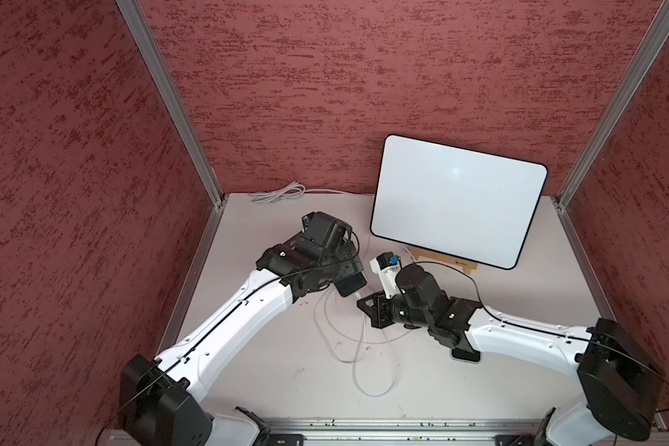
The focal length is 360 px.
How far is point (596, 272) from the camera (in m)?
1.097
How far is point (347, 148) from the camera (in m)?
1.119
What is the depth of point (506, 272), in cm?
100.4
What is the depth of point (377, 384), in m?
0.841
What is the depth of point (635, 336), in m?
0.927
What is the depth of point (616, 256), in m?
1.004
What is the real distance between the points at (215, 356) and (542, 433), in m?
0.582
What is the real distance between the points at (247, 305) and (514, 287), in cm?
74.0
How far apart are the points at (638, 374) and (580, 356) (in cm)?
8.6
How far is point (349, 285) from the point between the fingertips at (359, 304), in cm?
5.0
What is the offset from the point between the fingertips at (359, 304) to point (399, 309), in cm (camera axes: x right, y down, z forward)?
8.3, -1.2, -10.6
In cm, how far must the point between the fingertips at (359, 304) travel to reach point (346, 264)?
14.3
